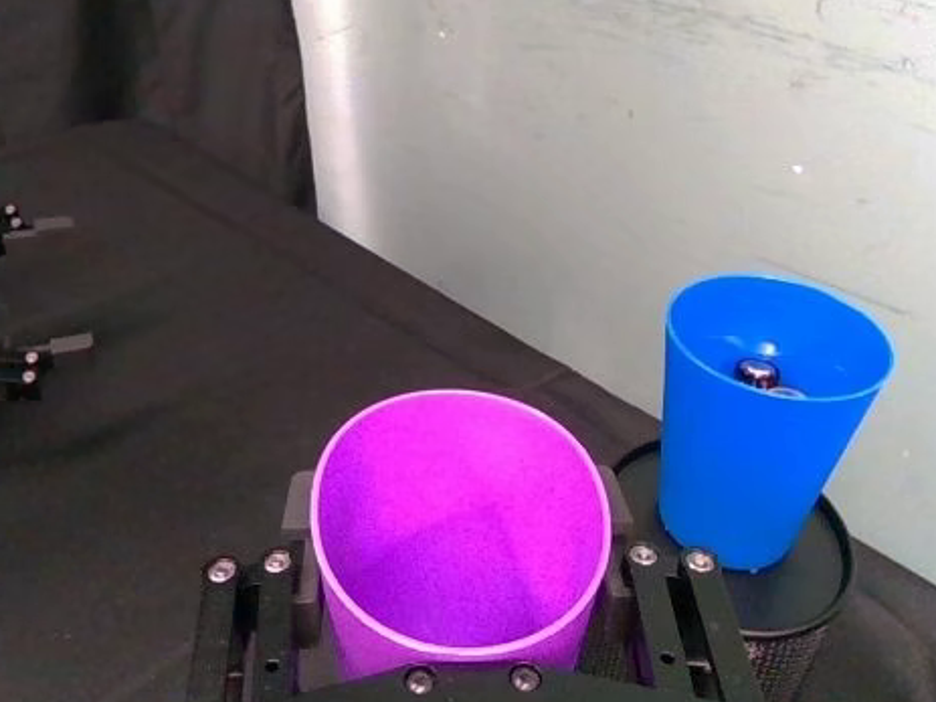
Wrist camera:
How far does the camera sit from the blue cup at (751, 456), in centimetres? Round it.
23 centimetres.
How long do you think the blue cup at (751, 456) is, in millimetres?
94 millimetres.
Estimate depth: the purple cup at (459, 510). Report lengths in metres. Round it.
0.17 metres.
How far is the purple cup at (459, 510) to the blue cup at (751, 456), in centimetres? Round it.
10 centimetres.
